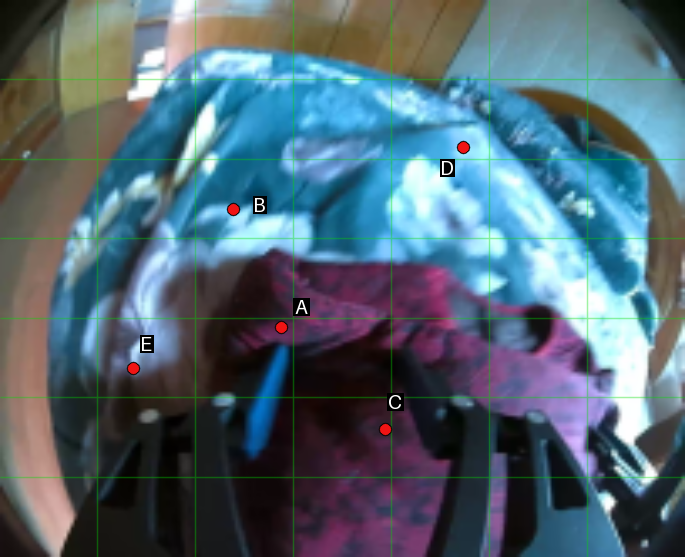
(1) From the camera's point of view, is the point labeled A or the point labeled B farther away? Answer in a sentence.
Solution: Looking at the point labeled B and the point labeled A, the one further back is the point labeled B.
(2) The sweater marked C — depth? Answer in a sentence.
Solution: By my estimate, the sweater marked C is 10.6 cm from the camera.
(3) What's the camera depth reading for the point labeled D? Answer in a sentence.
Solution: The point labeled D lies at roughly 45.3 cm from the camera.
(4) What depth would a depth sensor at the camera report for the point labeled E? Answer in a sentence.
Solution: The range from the camera to the point labeled E is 9.9 cm.
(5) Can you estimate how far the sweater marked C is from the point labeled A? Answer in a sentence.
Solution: The Euclidean distance from the point labeled A to the sweater marked C measures 6.6 cm.
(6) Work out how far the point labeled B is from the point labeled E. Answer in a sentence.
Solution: The distance from the point labeled B to the point labeled E is 12.8 cm.
